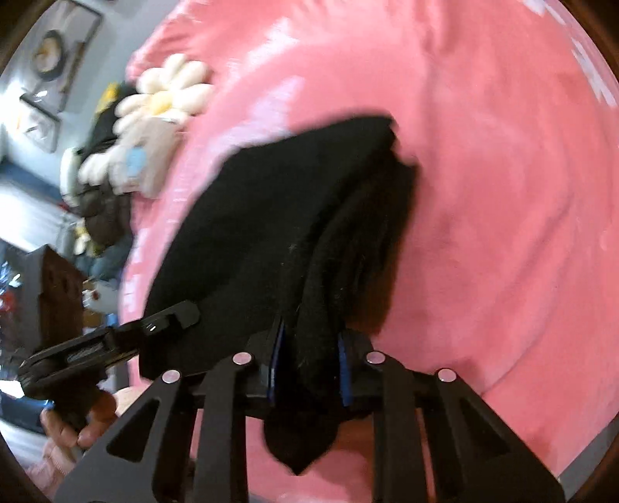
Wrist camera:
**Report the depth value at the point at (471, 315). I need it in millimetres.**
approx. 122 millimetres

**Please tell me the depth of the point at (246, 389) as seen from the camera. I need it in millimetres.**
approx. 66 millimetres

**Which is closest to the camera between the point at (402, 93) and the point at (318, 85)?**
the point at (402, 93)

